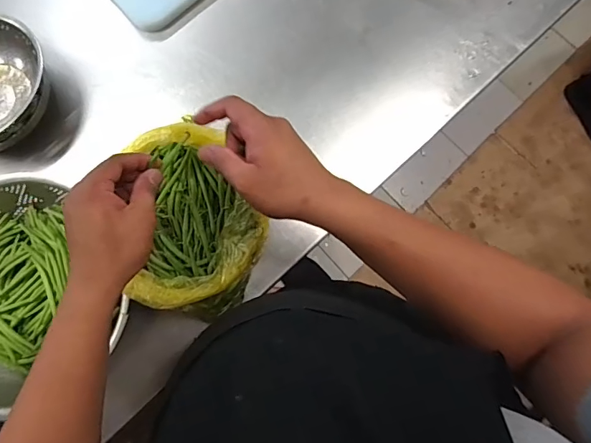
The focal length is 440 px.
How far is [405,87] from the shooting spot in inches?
28.10

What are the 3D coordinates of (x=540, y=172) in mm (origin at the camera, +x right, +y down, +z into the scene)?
(833, -176, 1558)

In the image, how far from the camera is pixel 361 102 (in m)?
0.70

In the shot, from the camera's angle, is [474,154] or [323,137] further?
[474,154]

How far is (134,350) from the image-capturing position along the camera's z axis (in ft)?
2.18

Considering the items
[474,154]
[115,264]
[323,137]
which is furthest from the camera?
[474,154]

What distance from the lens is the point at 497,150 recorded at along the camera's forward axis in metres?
1.56

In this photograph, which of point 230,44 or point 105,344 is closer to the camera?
point 105,344

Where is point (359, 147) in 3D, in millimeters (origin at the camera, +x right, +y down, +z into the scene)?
(98, -118, 684)

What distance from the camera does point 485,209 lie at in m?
1.54

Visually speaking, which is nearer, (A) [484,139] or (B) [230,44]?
(B) [230,44]

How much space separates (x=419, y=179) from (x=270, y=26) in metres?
0.98

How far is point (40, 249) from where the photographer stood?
603 mm

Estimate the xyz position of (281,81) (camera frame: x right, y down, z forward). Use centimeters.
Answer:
(-2.4, -22.7, 68.5)

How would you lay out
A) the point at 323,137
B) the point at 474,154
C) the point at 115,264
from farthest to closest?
the point at 474,154 > the point at 323,137 > the point at 115,264

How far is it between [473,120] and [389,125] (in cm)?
99.2

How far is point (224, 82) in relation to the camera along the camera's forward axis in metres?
0.68

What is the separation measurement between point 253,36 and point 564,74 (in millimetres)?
1374

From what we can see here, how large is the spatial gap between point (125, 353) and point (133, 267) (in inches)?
12.19

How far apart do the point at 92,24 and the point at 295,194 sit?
1.809 feet

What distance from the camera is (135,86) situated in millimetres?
682

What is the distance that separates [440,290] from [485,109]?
4.451 ft

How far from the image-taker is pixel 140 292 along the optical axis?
51.4 centimetres
